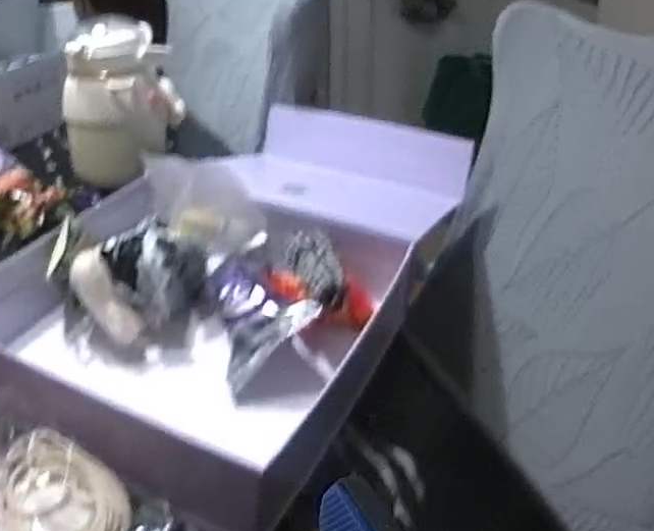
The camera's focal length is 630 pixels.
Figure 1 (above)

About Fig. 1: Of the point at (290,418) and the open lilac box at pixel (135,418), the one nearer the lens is the open lilac box at pixel (135,418).
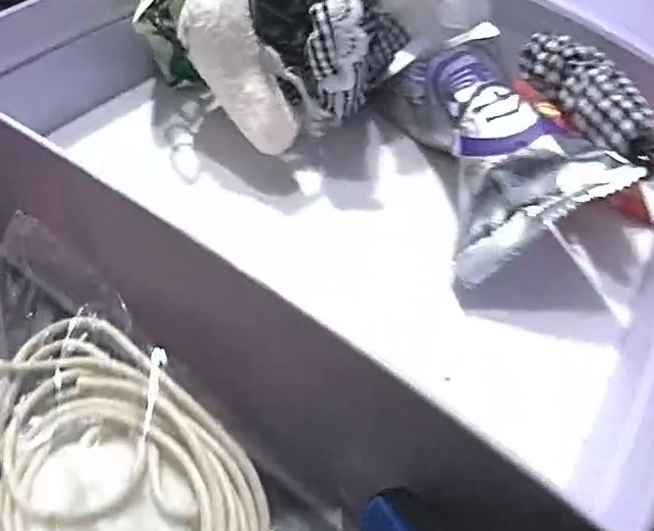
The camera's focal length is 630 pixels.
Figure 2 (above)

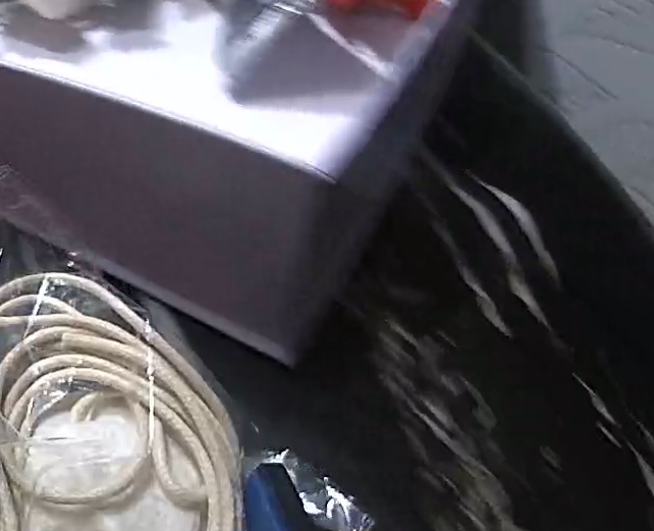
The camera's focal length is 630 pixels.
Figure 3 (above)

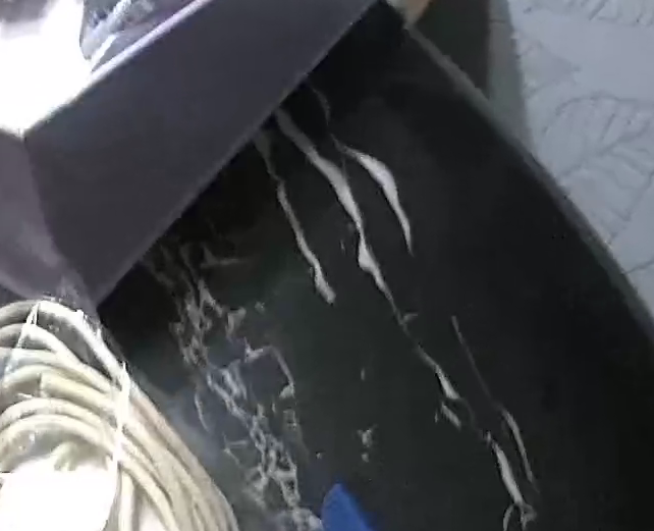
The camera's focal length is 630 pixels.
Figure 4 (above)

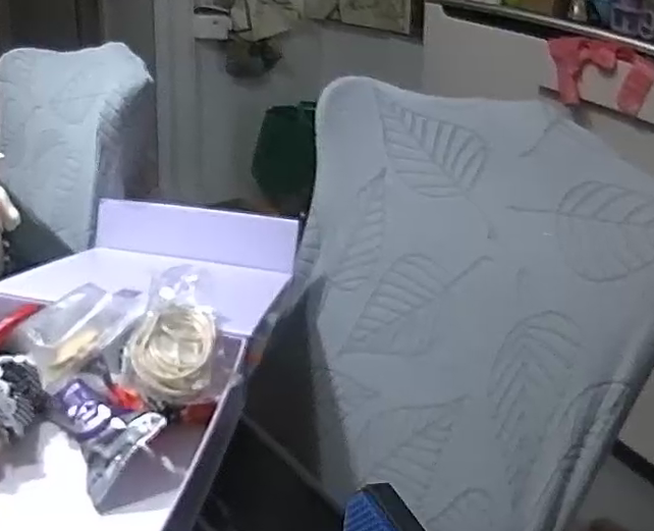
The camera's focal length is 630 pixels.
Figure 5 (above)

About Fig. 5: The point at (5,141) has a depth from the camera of 35 in.
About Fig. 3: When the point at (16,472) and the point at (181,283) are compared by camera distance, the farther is the point at (181,283).
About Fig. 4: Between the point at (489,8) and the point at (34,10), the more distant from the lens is the point at (489,8).
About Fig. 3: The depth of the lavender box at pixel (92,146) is 5 in.
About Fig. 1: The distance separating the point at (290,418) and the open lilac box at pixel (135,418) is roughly 4 in.
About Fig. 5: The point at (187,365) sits 15 in from the camera.
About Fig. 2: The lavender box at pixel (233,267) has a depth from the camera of 5 in.
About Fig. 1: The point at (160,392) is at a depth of 14 in.
